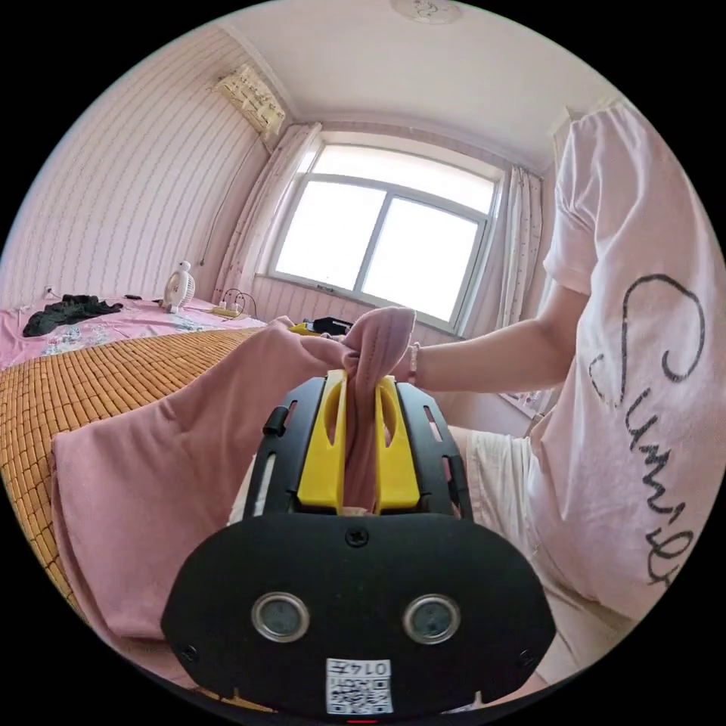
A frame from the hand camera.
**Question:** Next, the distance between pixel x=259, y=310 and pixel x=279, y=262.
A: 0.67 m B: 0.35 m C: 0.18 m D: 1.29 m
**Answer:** A: 0.67 m

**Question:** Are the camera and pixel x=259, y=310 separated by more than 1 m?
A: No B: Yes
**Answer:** B: Yes

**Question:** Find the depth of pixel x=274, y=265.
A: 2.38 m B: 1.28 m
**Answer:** A: 2.38 m

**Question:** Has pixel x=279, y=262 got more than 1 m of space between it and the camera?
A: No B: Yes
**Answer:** B: Yes

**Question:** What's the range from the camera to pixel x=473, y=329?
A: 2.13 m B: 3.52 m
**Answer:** A: 2.13 m

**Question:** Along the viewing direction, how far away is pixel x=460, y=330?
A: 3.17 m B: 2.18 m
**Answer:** B: 2.18 m

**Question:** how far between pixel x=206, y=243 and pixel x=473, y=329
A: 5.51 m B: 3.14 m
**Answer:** B: 3.14 m

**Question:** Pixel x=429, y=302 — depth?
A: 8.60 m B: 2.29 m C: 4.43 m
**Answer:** B: 2.29 m

